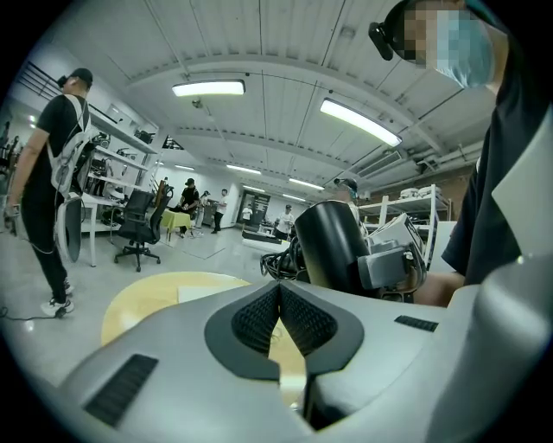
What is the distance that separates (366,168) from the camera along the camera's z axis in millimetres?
2701

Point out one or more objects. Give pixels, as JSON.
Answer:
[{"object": "dryer", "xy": [333, 246]}]

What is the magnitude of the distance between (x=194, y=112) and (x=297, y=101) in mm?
2362

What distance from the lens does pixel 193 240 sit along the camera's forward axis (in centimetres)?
328.6

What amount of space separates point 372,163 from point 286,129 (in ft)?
6.890

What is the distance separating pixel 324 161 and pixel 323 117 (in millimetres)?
1309

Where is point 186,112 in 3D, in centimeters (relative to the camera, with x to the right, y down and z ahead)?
(-213.4, -250.4, 218.8)

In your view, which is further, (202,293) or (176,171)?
(176,171)

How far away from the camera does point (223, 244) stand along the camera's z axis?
3.724 m

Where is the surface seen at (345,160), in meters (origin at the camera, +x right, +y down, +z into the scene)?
(1.768, -1.518, 3.035)

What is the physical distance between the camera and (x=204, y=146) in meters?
3.898

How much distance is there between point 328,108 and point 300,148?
1.795 metres

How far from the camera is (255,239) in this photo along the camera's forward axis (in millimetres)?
1462

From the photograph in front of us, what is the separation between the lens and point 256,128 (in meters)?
2.664

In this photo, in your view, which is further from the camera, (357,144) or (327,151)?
(327,151)

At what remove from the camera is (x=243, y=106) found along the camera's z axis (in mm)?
2011

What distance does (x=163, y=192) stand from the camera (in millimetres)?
1564

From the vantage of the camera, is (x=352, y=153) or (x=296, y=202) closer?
(x=352, y=153)
